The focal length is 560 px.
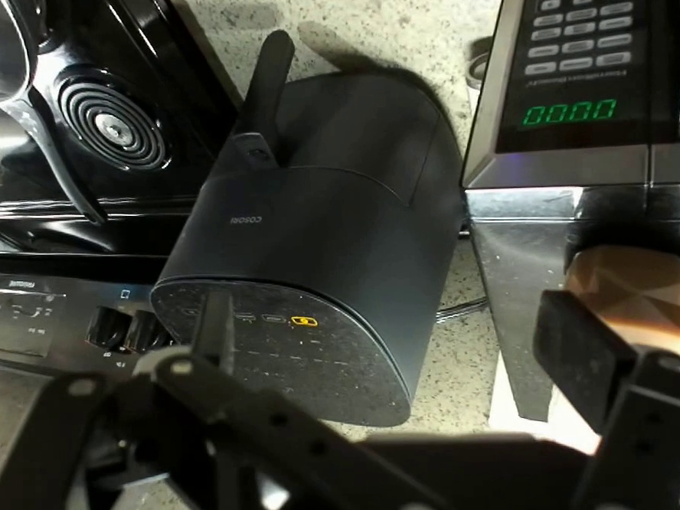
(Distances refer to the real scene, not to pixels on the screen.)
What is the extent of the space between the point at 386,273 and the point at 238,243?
0.14m

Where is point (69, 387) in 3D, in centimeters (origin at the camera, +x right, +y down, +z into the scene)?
(-5.1, 2.5, 10.0)

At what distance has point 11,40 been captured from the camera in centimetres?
54.7

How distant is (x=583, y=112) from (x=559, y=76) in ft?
0.12

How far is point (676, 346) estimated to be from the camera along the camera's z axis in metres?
0.29

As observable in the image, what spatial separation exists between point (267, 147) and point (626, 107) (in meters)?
0.30

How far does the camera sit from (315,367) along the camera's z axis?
54.8 cm

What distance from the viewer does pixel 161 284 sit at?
525 mm

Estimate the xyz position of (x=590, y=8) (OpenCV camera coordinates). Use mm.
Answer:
(153, -153, 367)

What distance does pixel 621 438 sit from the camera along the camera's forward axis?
0.09m

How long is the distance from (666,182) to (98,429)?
277 mm

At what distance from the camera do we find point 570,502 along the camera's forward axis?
0.08 meters

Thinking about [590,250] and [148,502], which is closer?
[590,250]

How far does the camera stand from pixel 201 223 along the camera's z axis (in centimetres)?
55.1

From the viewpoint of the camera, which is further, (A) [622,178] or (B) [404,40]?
(B) [404,40]

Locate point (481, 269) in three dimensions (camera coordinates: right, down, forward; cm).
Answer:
(9.0, 1.0, 37.5)

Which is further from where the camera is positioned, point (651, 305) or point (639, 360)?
point (651, 305)

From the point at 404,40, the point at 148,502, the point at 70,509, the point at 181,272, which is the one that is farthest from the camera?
the point at 148,502

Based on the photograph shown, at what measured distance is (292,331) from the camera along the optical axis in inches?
19.97

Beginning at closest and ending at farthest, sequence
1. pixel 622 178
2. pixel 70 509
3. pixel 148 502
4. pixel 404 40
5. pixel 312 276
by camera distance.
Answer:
pixel 70 509 → pixel 622 178 → pixel 312 276 → pixel 404 40 → pixel 148 502

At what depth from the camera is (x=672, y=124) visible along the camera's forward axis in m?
0.29

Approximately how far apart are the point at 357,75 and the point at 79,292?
1.620 ft

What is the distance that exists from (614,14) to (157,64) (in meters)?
0.47
